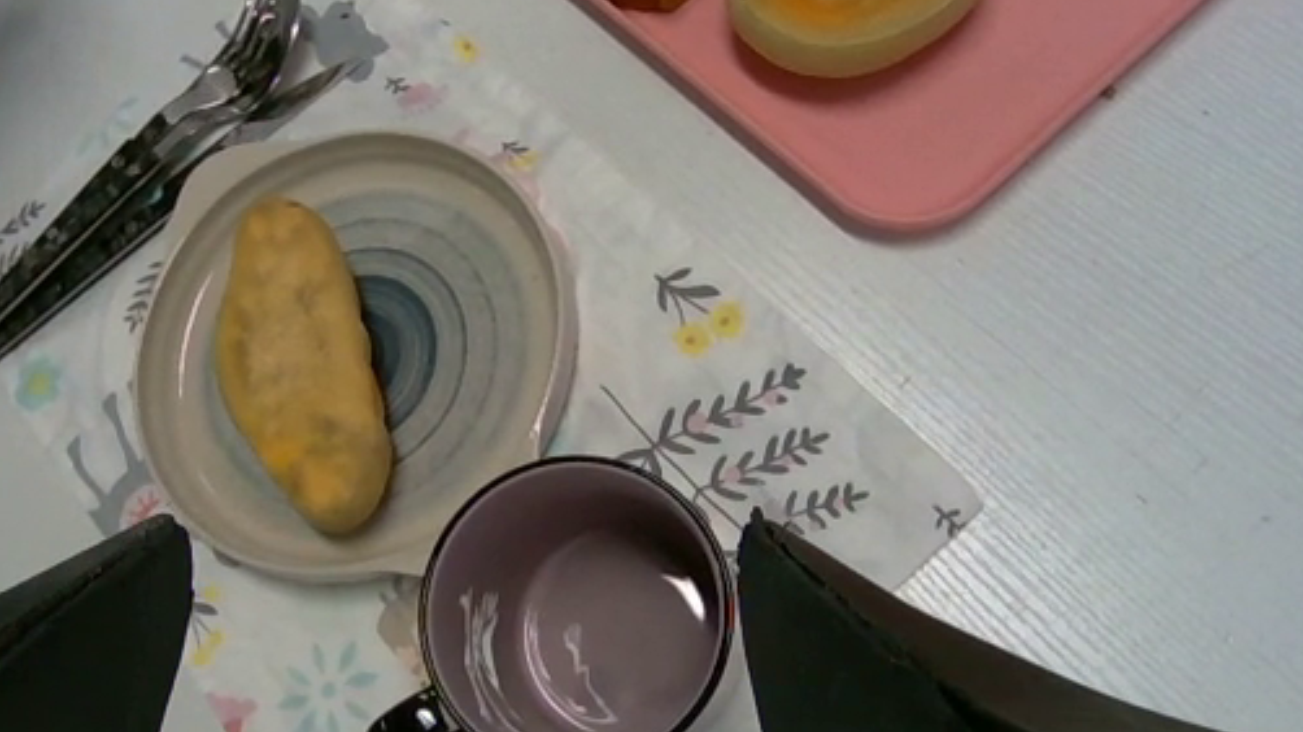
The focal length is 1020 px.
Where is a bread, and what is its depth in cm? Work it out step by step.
Pixel: (294, 375)
Edge pixels: (256, 207), (334, 533)
Apparent size = √((334 - 256)² + (533 - 207)²) = 335 px
Actual size ≈ 12.9 cm
Depth = focal length × actual size / apparent size = 1020 × 12.9 / 335 = 39.3 cm
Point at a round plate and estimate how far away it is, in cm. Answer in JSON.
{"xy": [463, 273], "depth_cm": 40.7}
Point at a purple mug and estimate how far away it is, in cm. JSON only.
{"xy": [577, 595], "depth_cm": 36.1}
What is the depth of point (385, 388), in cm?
40.4
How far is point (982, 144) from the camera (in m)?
0.365
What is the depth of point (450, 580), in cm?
30.5
